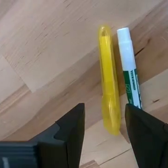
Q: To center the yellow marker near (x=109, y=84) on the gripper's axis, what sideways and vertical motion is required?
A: right: 0.2 cm, then up: 1.6 cm
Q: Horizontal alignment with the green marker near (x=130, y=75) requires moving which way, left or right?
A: right
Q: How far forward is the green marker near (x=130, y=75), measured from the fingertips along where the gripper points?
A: 1.2 cm
